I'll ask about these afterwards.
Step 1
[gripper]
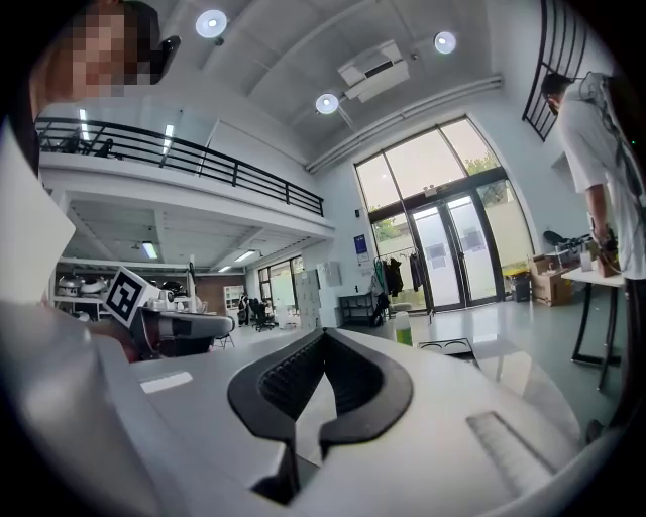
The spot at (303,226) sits 11 feet from the camera.
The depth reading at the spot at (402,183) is 11 feet.
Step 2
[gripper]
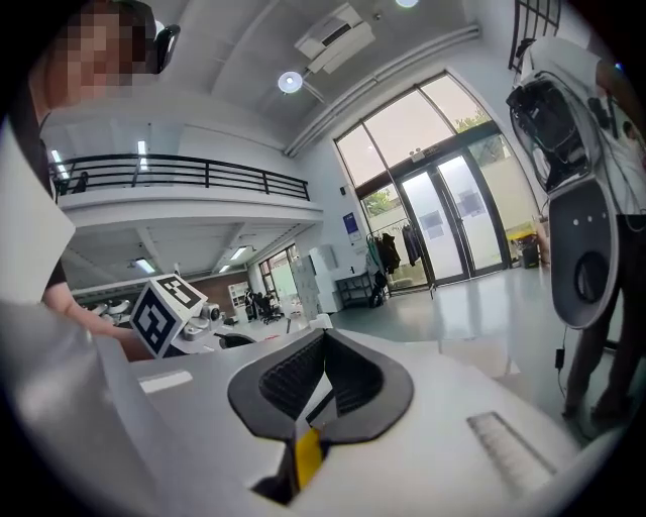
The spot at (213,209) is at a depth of 7 feet.
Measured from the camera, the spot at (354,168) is 12 feet away.
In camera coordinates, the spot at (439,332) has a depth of 4 feet.
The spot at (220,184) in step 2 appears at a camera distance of 8 feet.
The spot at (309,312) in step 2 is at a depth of 14 feet.
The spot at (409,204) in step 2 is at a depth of 10 feet.
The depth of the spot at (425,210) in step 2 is 9 feet.
